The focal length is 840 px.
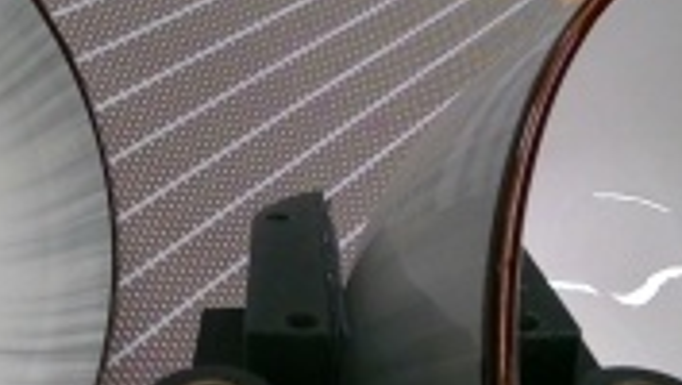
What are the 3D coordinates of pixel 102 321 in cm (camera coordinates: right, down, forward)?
(-4.4, 2.4, 15.0)

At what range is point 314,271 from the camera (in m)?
0.091

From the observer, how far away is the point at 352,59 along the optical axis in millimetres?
255

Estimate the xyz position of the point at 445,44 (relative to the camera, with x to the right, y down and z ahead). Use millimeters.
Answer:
(34, -49, 283)

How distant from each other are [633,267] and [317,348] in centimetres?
10.8

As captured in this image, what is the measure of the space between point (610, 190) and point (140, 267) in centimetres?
10.4

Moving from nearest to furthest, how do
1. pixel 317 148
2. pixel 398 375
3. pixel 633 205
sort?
1. pixel 398 375
2. pixel 633 205
3. pixel 317 148

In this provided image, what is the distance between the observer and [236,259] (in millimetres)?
206

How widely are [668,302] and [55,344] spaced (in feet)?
0.395

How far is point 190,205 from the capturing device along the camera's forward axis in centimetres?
20.4

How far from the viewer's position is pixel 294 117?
0.234m

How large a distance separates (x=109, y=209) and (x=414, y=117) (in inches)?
4.96

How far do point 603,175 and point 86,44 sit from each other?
0.125 m

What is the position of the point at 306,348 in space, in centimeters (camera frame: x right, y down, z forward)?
(-0.3, 1.5, 8.0)

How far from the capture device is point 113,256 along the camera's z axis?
15.4cm

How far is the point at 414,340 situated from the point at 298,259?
0.018 metres

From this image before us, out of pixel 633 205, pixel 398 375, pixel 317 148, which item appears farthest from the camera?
pixel 317 148

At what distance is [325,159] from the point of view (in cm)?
23.4

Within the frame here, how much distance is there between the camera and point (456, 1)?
0.969 ft

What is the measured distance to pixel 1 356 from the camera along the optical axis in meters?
0.153

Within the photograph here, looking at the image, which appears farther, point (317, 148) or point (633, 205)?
point (317, 148)
